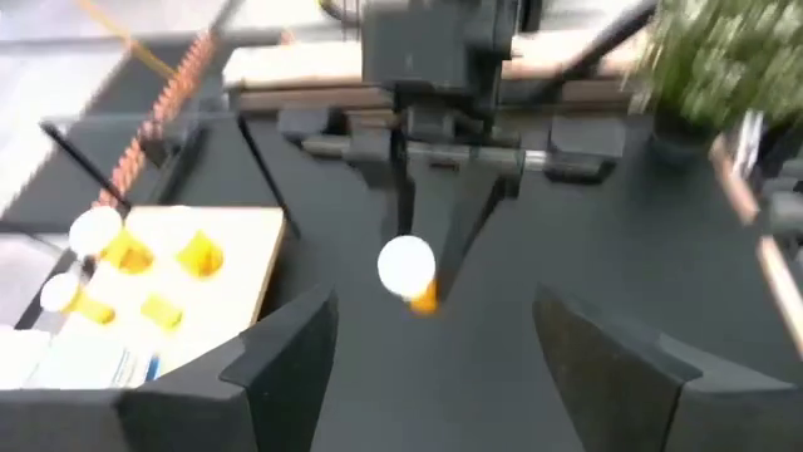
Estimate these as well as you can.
> How far does the large white cap at (x=59, y=289) sit to either side of the jaws?
A. right by 34.0 cm B. left by 34.0 cm
B
> would 60 cm of forward travel leave the gripper short of the large white cap at (x=59, y=289)
A. No B. Yes
A
